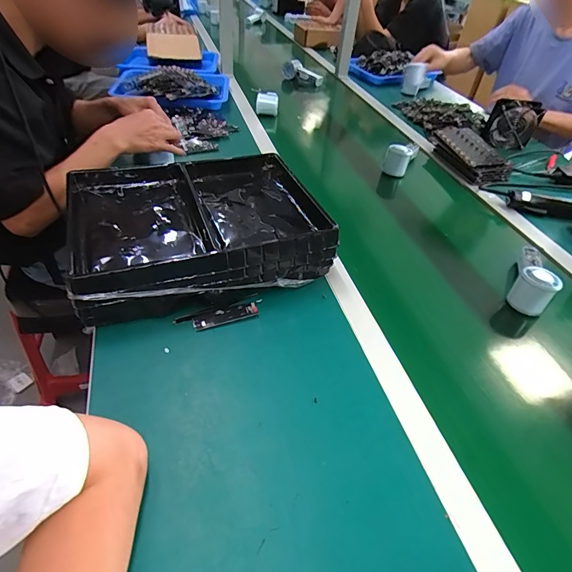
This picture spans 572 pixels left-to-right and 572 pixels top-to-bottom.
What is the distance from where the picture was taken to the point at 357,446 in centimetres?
44.1

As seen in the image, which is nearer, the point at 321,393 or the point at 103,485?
the point at 103,485

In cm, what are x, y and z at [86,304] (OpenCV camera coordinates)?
(-25.7, 2.4, 49.9)

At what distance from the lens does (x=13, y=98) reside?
67.1cm

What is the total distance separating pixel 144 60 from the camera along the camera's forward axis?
1373 millimetres

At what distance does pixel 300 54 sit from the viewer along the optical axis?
1.92 metres

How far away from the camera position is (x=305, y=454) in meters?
0.43

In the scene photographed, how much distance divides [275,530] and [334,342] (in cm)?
24.9

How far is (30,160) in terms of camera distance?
67.7 cm

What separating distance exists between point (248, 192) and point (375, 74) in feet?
3.45

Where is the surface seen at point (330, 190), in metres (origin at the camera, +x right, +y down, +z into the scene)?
(0.234, -0.503, 2.038)

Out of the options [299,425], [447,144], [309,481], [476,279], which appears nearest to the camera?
[309,481]

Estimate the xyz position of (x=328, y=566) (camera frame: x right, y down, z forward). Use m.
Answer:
(0.038, 0.254, 0.352)

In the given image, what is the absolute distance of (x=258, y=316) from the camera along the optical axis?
1.860 feet

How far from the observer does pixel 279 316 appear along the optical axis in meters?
0.57

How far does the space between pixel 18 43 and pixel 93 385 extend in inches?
27.07

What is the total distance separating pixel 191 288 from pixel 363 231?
1.70 metres

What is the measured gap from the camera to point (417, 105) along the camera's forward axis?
123.7cm

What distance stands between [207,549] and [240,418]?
0.13m

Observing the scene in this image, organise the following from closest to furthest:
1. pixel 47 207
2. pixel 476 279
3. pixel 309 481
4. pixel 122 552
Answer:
pixel 122 552, pixel 309 481, pixel 47 207, pixel 476 279

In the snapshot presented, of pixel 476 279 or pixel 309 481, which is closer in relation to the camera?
pixel 309 481

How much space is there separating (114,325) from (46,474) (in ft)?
0.90

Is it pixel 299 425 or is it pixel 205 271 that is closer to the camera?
pixel 299 425
